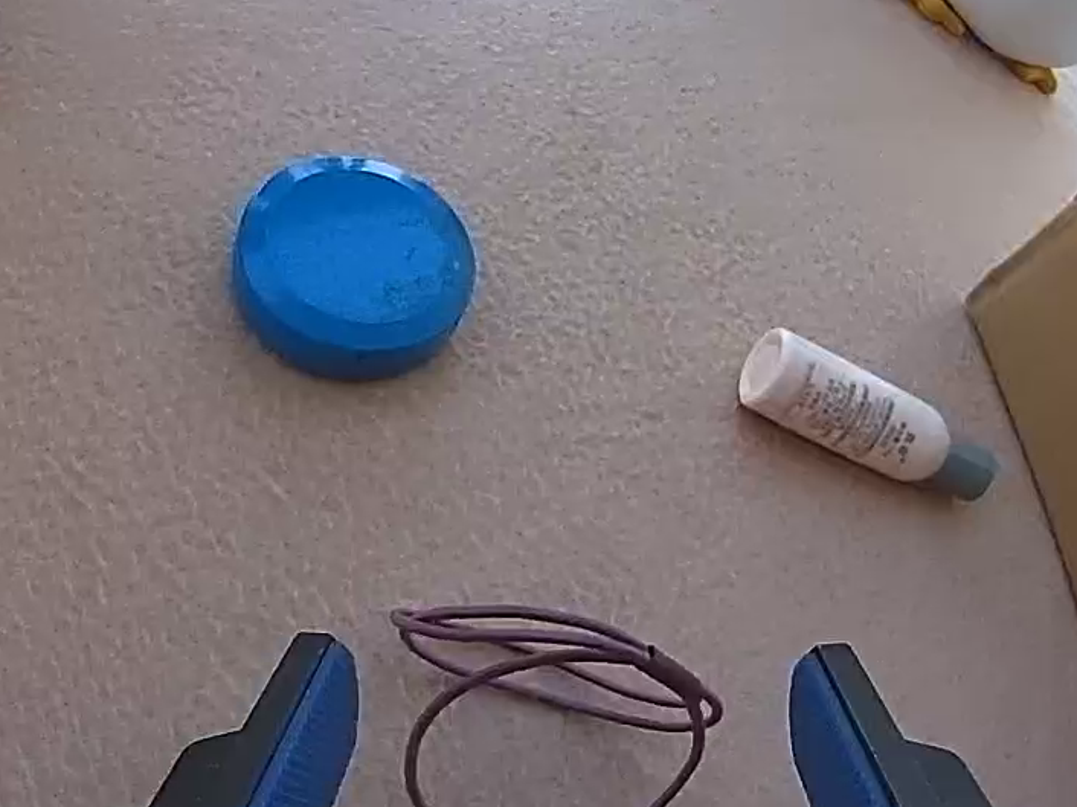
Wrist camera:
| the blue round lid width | 0.050 m |
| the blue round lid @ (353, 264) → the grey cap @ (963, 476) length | 0.158 m |
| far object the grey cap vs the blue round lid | The grey cap |
